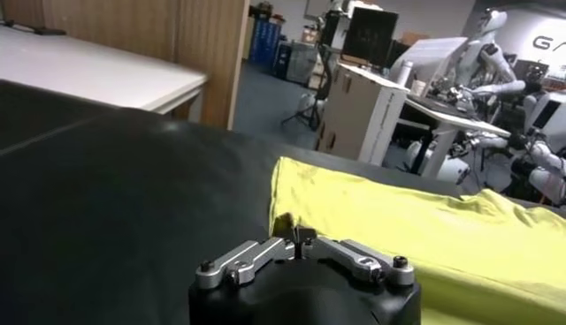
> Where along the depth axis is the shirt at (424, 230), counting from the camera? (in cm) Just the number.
38.0
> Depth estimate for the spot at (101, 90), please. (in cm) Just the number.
62.0
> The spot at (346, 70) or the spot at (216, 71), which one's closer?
spot at (216, 71)
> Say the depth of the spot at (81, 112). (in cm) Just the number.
47.7
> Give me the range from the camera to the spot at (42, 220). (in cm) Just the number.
25.4
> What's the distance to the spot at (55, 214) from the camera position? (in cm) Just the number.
26.5
